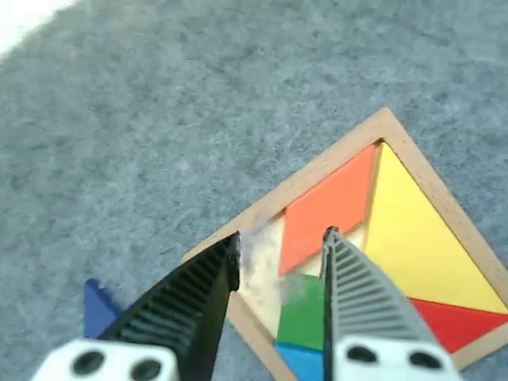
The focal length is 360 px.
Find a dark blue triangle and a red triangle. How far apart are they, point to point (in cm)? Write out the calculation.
Dark blue triangle: pixel (101, 309), depth: about 18.3 cm
Red triangle: pixel (456, 325), depth: about 16.4 cm
Offset across the image: about 17.0 cm
Depth offset = 18.3 - 16.4 = 1.9 cm
Straight-line distance = sqrt(offset across the image^2 + depth offset^2) = sqrt(17.0^2 + 1.9^2) = 17.1 cm
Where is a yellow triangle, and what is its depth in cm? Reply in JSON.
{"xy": [409, 241], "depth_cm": 16.0}
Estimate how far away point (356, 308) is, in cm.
8.8
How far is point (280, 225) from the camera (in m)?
0.172
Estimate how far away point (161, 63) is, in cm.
16.8
